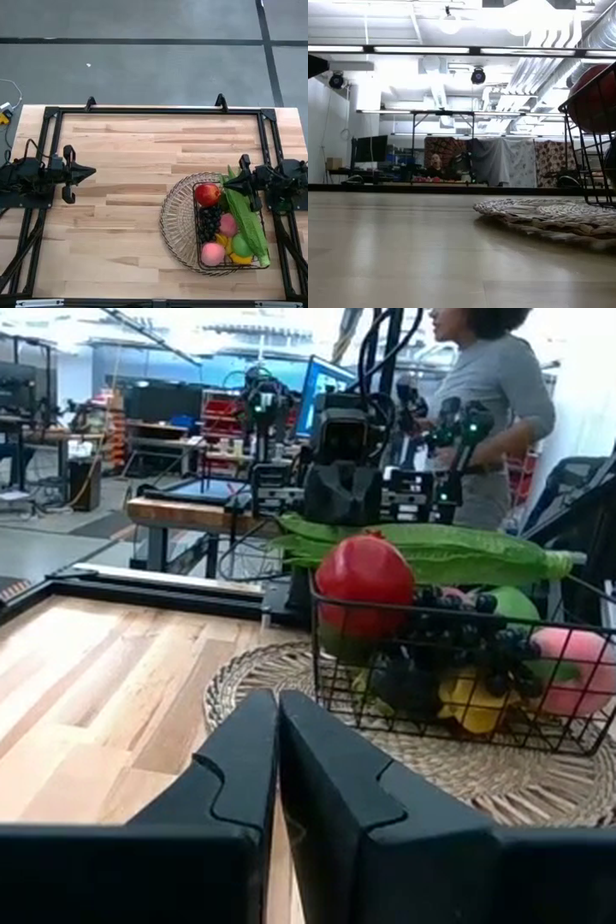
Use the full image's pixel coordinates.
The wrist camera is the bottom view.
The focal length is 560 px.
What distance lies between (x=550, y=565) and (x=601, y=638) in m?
0.142

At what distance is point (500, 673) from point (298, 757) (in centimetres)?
42.6

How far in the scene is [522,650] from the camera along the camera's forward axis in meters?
0.465

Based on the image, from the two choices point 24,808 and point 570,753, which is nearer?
point 24,808

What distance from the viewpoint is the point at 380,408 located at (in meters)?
0.628

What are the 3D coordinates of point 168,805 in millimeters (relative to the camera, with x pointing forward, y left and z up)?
(61, 16, -21)

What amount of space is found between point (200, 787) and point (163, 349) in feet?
18.537

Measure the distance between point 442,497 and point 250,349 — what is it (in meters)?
4.889

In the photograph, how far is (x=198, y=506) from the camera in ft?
5.641

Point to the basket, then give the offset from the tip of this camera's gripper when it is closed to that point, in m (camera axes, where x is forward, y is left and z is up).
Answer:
(471, 657), offset (0.367, -0.137, -0.015)

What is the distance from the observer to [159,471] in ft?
17.086

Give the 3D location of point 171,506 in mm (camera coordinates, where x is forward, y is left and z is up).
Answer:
(1707, 430, 347)

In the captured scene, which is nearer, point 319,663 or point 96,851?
point 96,851

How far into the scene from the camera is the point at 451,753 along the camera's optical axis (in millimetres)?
480

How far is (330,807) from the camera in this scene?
7.1cm

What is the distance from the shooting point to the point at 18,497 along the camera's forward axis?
5.009 meters

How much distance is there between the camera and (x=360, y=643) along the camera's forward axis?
1.643 feet

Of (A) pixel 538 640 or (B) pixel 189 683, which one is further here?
(B) pixel 189 683

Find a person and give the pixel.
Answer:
(488, 376)
